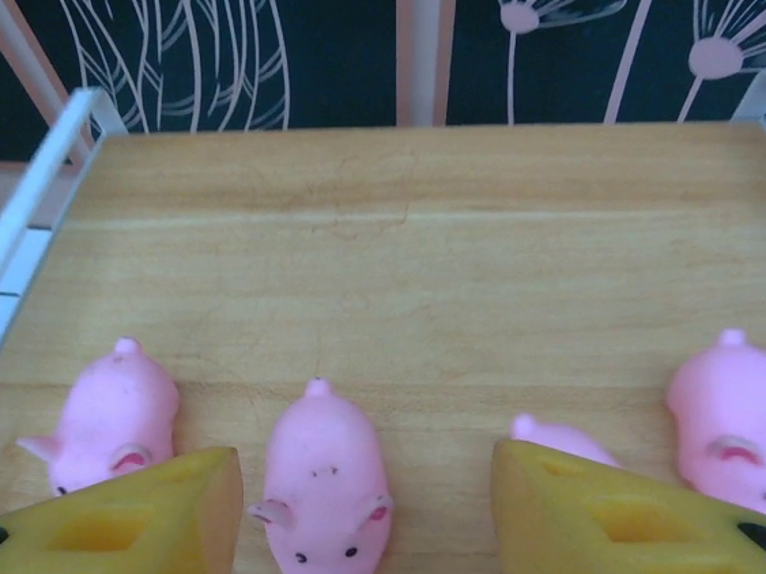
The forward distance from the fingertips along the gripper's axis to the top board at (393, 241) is 12 centimeters.
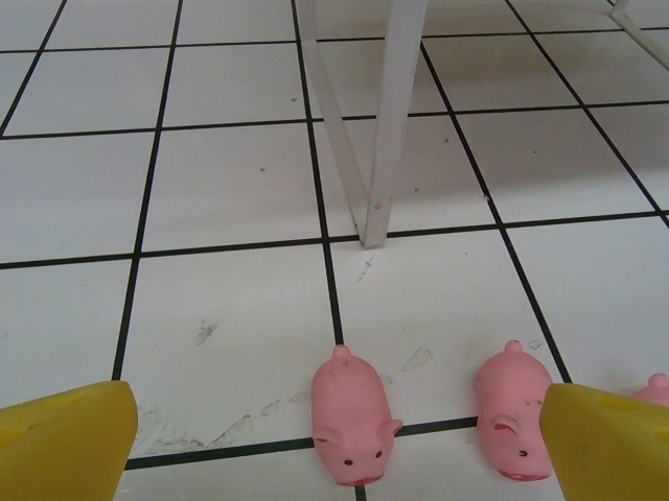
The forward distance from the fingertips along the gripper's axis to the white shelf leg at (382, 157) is 10 centimeters.
